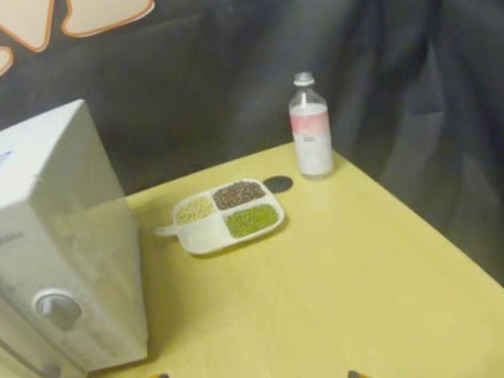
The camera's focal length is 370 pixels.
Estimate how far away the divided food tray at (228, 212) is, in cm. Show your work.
Actual span ~ 17.8 cm
Opposite edges: (164, 236), (276, 199)
Span in the image = sqrt((276 - 164)**2 + (236 - 199)**2) = 118 px
Depth = focal length * actual span / span in the image = 370 * 17.8 / 118 = 55.8 cm
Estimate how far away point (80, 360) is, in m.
0.332
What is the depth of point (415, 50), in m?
0.643
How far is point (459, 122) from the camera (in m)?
0.720
